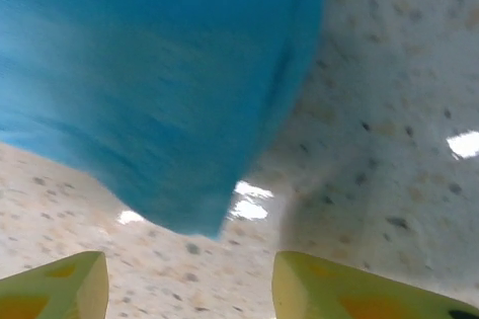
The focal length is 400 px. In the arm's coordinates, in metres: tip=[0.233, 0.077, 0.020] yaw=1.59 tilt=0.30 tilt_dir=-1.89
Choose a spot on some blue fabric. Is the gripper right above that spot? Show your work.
Blue fabric: pixel (115, 27)
Going straight down, the gripper lands at: (202, 241)
Error right in the picture ~ -0.017 m
Error up in the picture ~ 0.055 m
Picture right, in the arm's axes = (cos(yaw), sin(yaw)) = (cos(1.59), sin(1.59)) = (-0.019, 1.000)
Picture up, in the arm's axes = (-sin(yaw), cos(yaw)) = (-1.000, -0.019)
Move = error right * picture right + error up * picture up = -0.017 * (-0.019, 1.000) + 0.055 * (-1.000, -0.019) = (-0.055, -0.018) m
Target = tip + move = (0.233, 0.077) + (-0.055, -0.018) = (0.178, 0.059) m
Distance to move = sqrt((-0.055)**2 + (-0.018)**2) = 0.058 m
Lined up (within 0.02 m)? 0.058 >= 0.02, so no
